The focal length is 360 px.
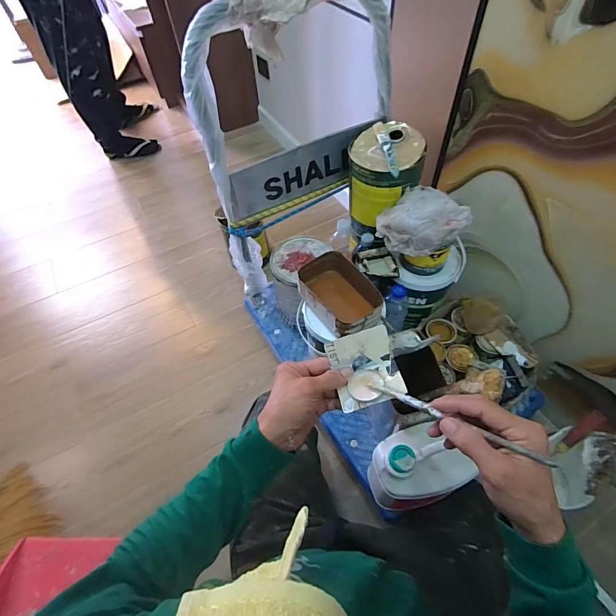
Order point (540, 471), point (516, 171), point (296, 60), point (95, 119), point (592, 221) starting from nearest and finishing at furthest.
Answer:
1. point (540, 471)
2. point (592, 221)
3. point (516, 171)
4. point (296, 60)
5. point (95, 119)

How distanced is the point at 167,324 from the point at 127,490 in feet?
1.579

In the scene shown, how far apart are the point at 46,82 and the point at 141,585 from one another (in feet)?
9.221

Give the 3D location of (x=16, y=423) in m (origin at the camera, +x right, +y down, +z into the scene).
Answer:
(-0.797, 0.315, 0.987)

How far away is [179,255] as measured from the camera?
1355mm

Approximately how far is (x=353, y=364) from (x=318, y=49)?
1.144 m

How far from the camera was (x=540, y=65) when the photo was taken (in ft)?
1.974

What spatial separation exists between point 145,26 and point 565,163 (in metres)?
1.839

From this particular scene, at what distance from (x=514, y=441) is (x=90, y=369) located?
44.37 inches

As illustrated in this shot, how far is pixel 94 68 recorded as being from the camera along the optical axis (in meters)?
1.398

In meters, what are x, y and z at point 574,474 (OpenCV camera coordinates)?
(0.580, 0.363, 0.786)

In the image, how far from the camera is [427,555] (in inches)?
22.37

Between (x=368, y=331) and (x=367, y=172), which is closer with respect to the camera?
(x=368, y=331)

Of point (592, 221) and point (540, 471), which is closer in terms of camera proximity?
point (540, 471)

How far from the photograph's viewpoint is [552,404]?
2.866 ft

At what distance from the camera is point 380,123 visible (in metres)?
0.781

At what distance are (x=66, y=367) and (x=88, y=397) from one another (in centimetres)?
13.2

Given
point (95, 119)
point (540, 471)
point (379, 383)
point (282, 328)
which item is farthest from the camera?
point (95, 119)

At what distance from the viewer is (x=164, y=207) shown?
1.606 metres

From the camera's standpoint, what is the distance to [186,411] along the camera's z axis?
1.029m

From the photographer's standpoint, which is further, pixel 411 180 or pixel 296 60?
pixel 296 60

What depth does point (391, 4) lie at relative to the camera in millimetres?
847

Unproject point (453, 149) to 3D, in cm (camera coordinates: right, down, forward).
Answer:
(33.8, -36.8, 83.9)
